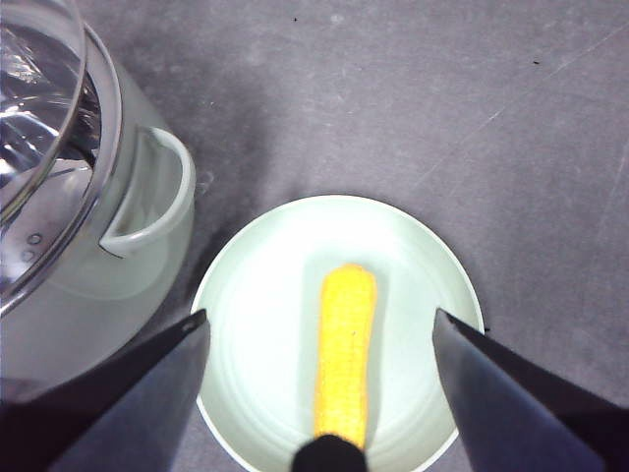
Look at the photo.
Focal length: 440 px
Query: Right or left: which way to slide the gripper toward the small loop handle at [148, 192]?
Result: Left
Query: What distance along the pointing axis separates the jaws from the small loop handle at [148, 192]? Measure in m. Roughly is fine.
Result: 0.13 m
